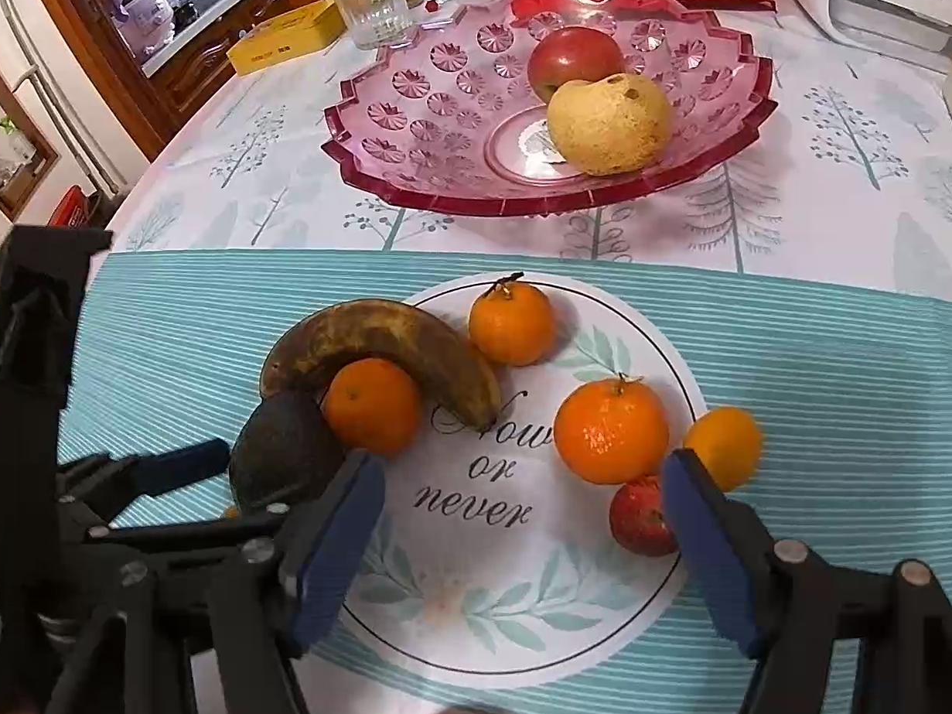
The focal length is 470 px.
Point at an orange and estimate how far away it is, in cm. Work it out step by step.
Pixel: (609, 430)
Edge pixels: (554, 444), (665, 419)
Size in the image = sqrt((665 - 554)**2 + (444 - 419)**2) = 114 px
True size ~ 4.3 cm
Depth = focal length * true size / size in the image = 470 * 4.3 / 114 = 17.7 cm
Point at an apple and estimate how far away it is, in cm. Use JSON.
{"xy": [570, 52], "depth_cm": 26.9}
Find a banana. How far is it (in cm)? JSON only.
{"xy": [338, 336], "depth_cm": 22.3}
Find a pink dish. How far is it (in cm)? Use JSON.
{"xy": [441, 126], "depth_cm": 31.5}
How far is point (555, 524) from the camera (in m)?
0.188
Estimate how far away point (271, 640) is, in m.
0.053
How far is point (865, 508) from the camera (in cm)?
16.1
